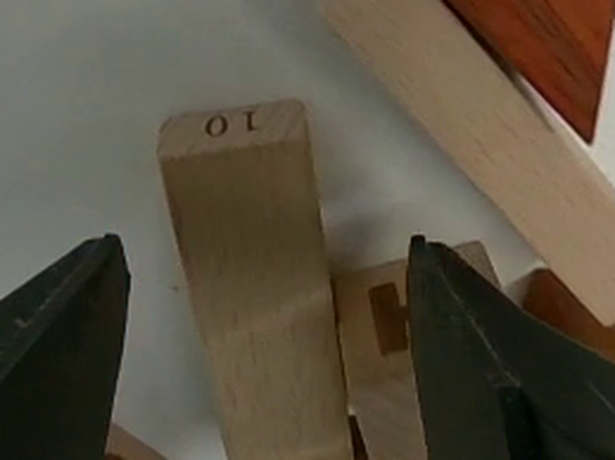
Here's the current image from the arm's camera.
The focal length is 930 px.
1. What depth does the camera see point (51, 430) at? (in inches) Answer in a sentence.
Seen from the camera, point (51, 430) lies at a depth of 4.1in.
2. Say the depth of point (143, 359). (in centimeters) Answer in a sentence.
From the lens, point (143, 359) is about 18.4cm away.
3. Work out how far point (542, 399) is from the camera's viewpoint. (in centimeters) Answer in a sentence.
The distance from the camera to point (542, 399) is 8.3cm.
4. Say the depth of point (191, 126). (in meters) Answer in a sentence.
Point (191, 126) lies at roughly 0.152m from the camera.
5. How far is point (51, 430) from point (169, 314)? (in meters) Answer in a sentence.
The straight-line distance between point (51, 430) and point (169, 314) is 0.073m.
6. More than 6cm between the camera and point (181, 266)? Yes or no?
yes
